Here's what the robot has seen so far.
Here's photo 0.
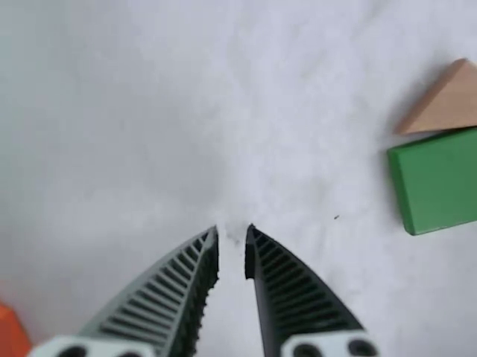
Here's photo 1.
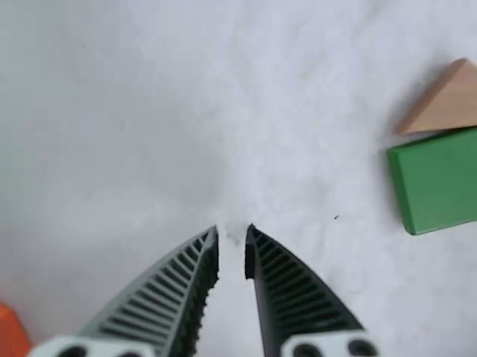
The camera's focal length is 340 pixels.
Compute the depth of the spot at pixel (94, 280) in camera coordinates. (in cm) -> 15.0 cm
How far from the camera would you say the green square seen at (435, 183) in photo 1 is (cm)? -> 12.2 cm
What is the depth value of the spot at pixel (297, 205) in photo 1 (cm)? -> 13.7 cm
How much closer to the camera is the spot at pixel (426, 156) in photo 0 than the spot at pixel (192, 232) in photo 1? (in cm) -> 2.2 cm
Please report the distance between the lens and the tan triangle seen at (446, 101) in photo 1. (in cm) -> 11.7 cm
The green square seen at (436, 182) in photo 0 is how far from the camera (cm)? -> 12.2 cm
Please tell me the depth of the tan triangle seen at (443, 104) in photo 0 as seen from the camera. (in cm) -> 11.7 cm
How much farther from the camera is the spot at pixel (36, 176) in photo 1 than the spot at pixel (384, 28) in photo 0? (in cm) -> 2.1 cm
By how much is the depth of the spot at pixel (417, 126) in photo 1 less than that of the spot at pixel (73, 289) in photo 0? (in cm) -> 3.2 cm
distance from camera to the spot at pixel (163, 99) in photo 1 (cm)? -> 13.1 cm
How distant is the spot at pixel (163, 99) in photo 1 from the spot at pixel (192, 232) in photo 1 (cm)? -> 5.6 cm
